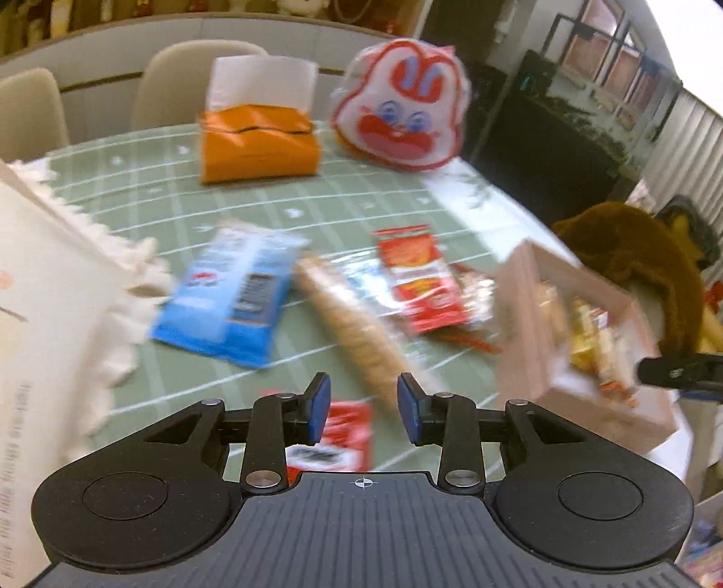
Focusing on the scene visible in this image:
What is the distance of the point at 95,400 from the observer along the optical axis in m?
0.17

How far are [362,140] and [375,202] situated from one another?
0.411ft

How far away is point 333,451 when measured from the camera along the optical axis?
200 mm

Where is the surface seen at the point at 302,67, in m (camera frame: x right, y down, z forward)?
(-0.075, -0.287, 0.342)

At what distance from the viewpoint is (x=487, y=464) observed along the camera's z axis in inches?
8.51

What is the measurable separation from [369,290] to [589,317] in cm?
25.5

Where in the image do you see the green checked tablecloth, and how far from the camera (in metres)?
(149, 190), 0.323 metres

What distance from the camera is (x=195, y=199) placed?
1.080ft

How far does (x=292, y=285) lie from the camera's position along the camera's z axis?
0.29 metres

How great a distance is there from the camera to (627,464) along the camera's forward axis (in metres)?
0.05

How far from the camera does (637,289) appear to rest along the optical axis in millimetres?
592

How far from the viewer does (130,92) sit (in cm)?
73.1

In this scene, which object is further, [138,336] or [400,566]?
[138,336]

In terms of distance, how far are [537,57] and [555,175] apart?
2.729ft

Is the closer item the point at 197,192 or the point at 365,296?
the point at 365,296

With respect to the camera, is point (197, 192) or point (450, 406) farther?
point (197, 192)

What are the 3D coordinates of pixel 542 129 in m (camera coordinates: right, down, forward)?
(1.121, -1.064, 1.704)

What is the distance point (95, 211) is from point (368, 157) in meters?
0.39

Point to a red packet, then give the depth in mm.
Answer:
[346, 434], 208 mm
